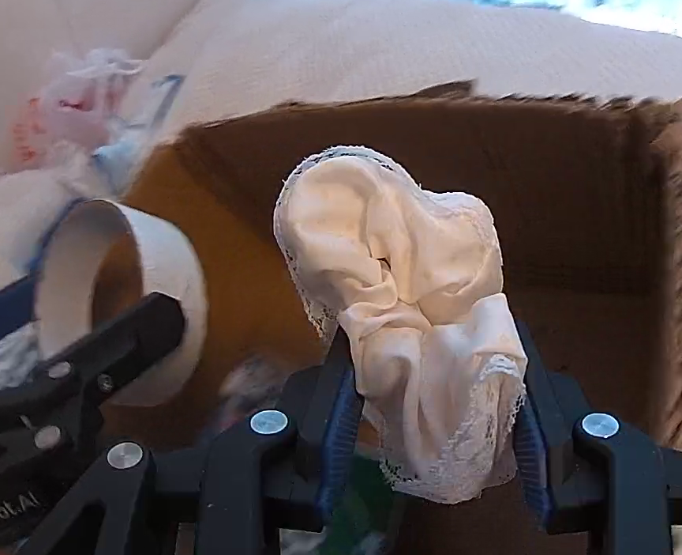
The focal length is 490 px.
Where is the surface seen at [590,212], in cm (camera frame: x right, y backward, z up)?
(9.4, -16.6, 2.3)

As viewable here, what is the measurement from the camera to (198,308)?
0.546 feet

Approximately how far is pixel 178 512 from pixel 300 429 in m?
0.03

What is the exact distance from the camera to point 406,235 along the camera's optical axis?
0.11 m

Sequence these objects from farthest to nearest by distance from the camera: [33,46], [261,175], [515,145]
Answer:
[33,46] > [261,175] > [515,145]

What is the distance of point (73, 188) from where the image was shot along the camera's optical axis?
1.902 ft

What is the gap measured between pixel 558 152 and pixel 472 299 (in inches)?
3.01

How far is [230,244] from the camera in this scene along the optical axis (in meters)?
0.32

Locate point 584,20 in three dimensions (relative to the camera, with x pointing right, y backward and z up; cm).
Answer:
(23.6, -39.1, 25.4)

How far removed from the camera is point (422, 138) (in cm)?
17.7

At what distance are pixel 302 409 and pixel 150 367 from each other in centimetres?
7.3

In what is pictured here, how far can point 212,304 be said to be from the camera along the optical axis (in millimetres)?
316

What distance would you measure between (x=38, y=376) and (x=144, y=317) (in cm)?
4.0

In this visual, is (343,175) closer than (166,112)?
Yes

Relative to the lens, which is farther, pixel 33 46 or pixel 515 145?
pixel 33 46

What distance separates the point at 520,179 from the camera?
0.17 metres

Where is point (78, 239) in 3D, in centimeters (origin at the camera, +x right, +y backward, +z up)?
(-11.1, -18.2, 1.2)

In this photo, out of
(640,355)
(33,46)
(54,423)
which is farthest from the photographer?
(33,46)

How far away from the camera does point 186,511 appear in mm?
74

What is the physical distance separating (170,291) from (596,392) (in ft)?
0.65

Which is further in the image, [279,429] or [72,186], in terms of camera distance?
[72,186]

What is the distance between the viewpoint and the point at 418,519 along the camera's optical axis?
0.23m

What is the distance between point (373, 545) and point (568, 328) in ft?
0.48
